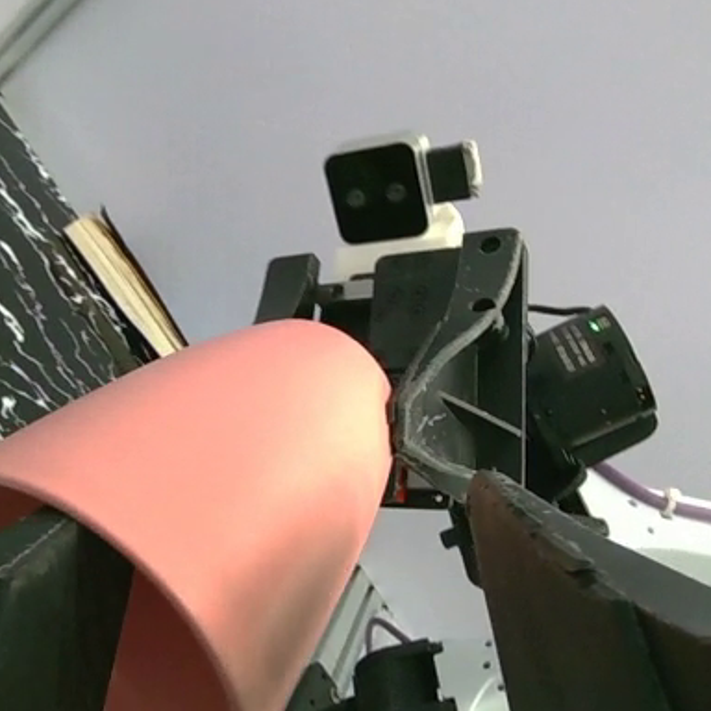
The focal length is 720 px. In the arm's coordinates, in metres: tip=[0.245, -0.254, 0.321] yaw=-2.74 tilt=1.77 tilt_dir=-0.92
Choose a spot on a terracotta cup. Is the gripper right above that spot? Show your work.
Terracotta cup: at (230, 463)
Spot straight below the gripper: left of the picture
Error right in the picture ≈ -0.019 m (measured in the arm's xy plane; from this camera angle, the point appears right of the landing spot)
Error up in the picture ≈ -0.011 m
Picture right, in the arm's axes = (cos(yaw), sin(yaw)) = (cos(-2.74), sin(-2.74)) = (-0.920, -0.391)
Picture up, in the arm's axes = (-sin(yaw), cos(yaw)) = (0.391, -0.920)
Move = error right × picture right + error up × picture up = -0.019 × (-0.920, -0.391) + (-0.011) × (0.391, -0.920) = (0.013, 0.018) m
New position = tip + move = (0.245, -0.254) + (0.013, 0.018) = (0.258, -0.236) m
Length of the move = √(0.013² + 0.018²) = 0.022 m
Lined up (within 0.02 m)? 0.022 ≥ 0.02, so no
